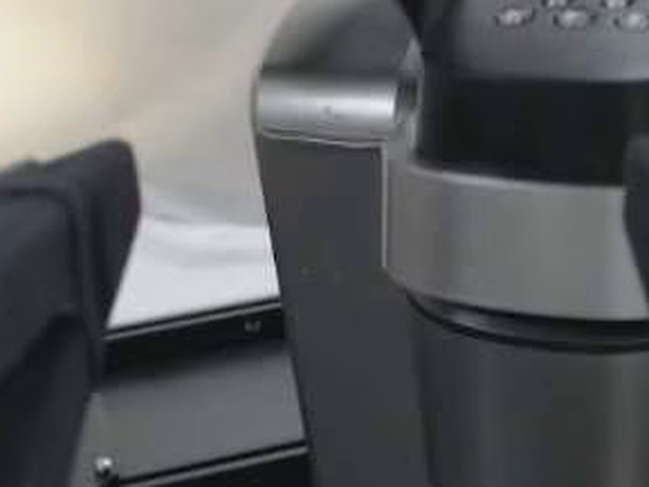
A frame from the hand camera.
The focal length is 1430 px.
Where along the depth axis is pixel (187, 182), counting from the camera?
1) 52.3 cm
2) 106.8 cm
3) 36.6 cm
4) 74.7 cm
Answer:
2) 106.8 cm
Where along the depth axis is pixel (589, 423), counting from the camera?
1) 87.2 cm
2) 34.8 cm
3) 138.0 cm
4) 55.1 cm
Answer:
2) 34.8 cm
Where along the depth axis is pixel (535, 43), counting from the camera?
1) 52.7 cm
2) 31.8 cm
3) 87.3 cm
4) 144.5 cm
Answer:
2) 31.8 cm
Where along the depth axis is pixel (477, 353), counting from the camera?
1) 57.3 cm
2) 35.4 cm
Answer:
2) 35.4 cm
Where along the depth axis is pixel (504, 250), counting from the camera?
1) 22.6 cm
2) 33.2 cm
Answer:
2) 33.2 cm
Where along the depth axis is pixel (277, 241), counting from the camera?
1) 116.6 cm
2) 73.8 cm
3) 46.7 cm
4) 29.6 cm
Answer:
3) 46.7 cm
